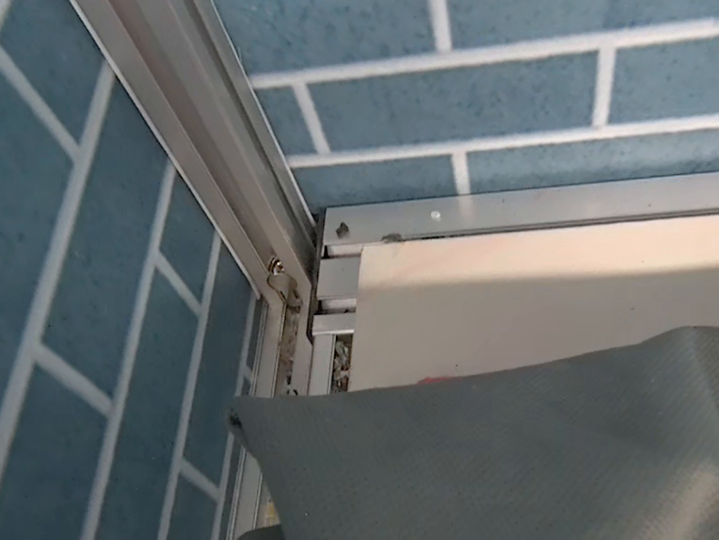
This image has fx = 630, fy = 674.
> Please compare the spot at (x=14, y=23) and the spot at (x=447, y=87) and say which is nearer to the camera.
the spot at (x=14, y=23)
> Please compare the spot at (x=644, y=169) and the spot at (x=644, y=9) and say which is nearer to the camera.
the spot at (x=644, y=9)
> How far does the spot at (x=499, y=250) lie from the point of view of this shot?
28.2 cm
